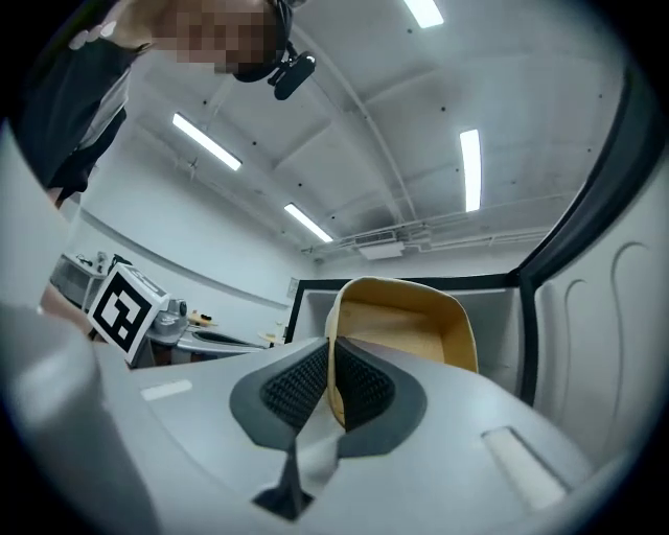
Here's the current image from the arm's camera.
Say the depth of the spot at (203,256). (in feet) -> 8.3
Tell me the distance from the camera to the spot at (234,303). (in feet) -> 9.6
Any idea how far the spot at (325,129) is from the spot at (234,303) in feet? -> 11.5
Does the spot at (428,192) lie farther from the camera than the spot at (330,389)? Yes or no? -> yes
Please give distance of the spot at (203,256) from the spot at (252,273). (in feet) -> 3.6
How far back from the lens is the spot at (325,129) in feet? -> 5.6
